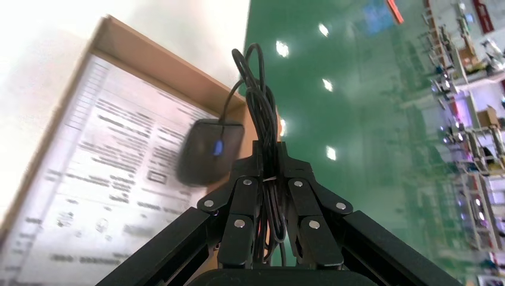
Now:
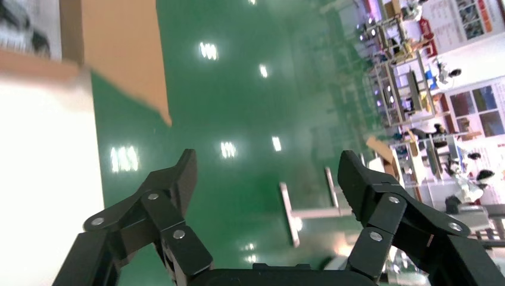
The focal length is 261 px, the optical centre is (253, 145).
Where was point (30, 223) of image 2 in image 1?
out of view
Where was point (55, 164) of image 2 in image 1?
out of view
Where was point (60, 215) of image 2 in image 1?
out of view
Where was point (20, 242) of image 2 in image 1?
out of view
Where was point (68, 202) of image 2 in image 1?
out of view
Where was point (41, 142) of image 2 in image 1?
out of view
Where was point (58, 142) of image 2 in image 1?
out of view
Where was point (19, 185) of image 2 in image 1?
out of view
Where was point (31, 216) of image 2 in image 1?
out of view
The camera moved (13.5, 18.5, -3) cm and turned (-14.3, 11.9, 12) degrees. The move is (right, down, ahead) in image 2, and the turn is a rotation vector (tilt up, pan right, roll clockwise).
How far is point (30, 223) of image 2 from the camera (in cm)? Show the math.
Same point in image 1: out of view, so can't triangulate
Estimated depth ≈ 27.2 cm
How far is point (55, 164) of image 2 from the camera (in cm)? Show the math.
Same point in image 1: out of view, so can't triangulate
Estimated depth ≈ 29.8 cm
